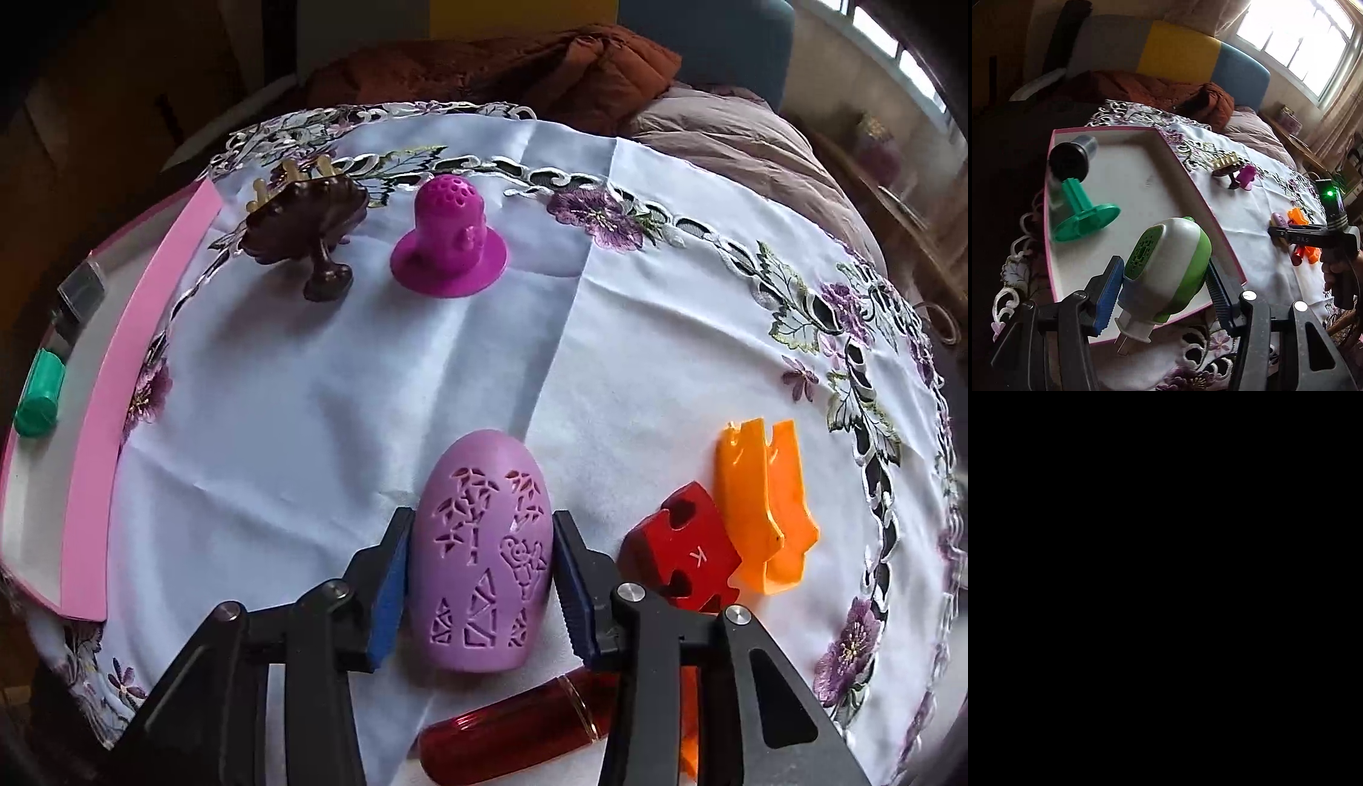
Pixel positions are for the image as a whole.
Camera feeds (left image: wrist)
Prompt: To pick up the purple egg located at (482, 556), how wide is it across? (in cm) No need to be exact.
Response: Somewhere near 4 centimetres.

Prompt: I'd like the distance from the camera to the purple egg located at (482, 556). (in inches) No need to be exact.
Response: Roughly 4 inches from the viewpoint.

